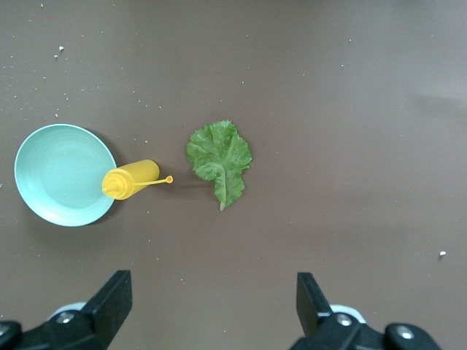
Question: In the camera image, does the yellow squeeze bottle at (125, 180) fail to be on the gripper's right?
a) no b) yes
Answer: b) yes

Question: If the yellow squeeze bottle at (125, 180) were slid sideways to the farther side edge of the photo, which edge would it reach, right or left?
a) right b) left
Answer: a) right

